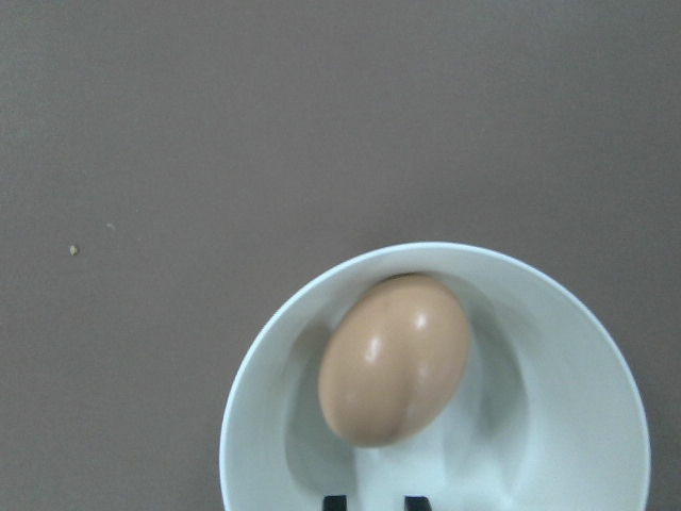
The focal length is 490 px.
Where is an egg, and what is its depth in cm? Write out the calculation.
Pixel: (394, 362)
Edge pixels: (341, 437), (446, 286)
Span in pixels = sqrt((446 - 341)**2 + (437 - 286)**2) = 184 px
True span ~ 5.8 cm
Depth = focal length * true span / span in pixels = 490 * 5.8 / 184 = 15.4 cm
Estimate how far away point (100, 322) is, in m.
0.19
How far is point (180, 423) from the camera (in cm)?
18.3
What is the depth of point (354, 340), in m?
0.15
